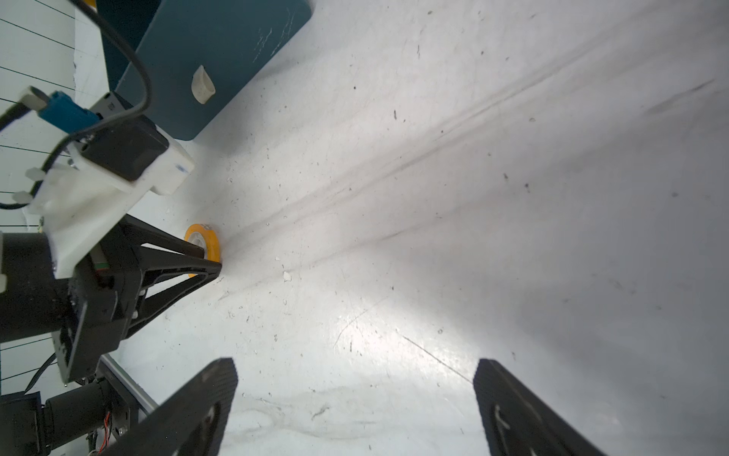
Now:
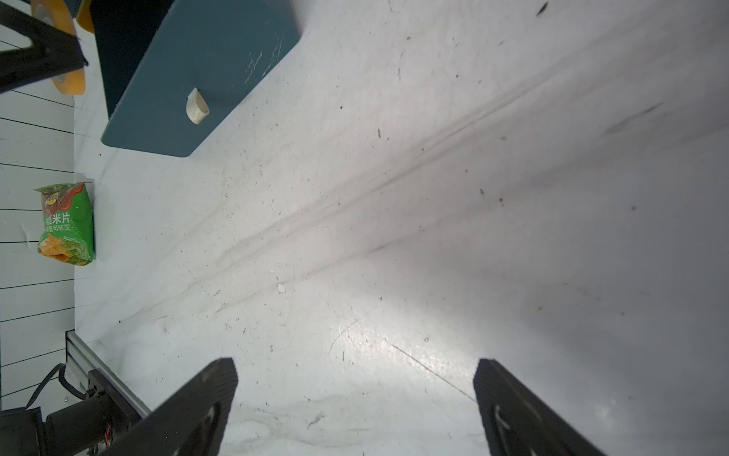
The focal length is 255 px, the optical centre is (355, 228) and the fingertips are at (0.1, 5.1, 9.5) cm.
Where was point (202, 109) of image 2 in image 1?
[208, 88]
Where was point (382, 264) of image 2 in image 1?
[395, 252]
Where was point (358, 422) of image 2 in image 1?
[365, 415]
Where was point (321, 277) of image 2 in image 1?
[329, 265]
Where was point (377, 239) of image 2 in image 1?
[390, 226]
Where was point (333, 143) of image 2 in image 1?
[346, 126]
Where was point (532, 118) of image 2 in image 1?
[564, 97]
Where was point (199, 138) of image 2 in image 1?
[205, 120]
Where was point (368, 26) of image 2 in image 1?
[386, 1]
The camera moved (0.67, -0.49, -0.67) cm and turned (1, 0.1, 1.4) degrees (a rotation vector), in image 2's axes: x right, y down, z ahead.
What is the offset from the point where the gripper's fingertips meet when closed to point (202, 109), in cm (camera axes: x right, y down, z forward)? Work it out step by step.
Same point in image 1: (208, 88)
Lens distortion: small, but non-square pixels can throw off triangulation
Estimated depth ≈ 19.6 cm
Right of the camera ≈ -11.8 cm
Down from the camera ≈ -8.5 cm
From the fingertips = (right, down, depth) - fingertips = (-11.8, -8.5, 19.6) - (0.1, 5.1, 9.5) = (-11.9, -13.6, 10.1) cm
Between the fingers? no
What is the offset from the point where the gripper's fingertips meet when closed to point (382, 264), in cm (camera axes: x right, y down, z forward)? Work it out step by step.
Same point in image 1: (395, 252)
Lens distortion: small
Without the rotation = (395, 252) rotated by (-1, -0.1, -1.4) degrees = (395, 256)
Parallax in x = 395 - 382 = 13 px
Pixels from centre = 395 - 355 = 40 px
Depth = (focal length × move right - pixels from centre × move ahead) / parallax = (255 × 0.67 - 40 × (-0.67)) / 13 = (170.85 - (-26.8)) / 13 = 197.65 / 13 = 15.2 cm
Right of the camera = (x - centre x) × depth / focal length = (382 - 355) × 15.2 / 255 = 1.6 cm
Down from the camera = (y - centre y) × depth / focal length = (264 - 228) × 15.2 / 255 = 2.1 cm
From the fingertips = (right, down, depth) - fingertips = (1.6, 2.1, 15.2) - (0.1, 5.1, 9.5) = (1.5, -3.0, 5.7) cm
Between the fingers? no
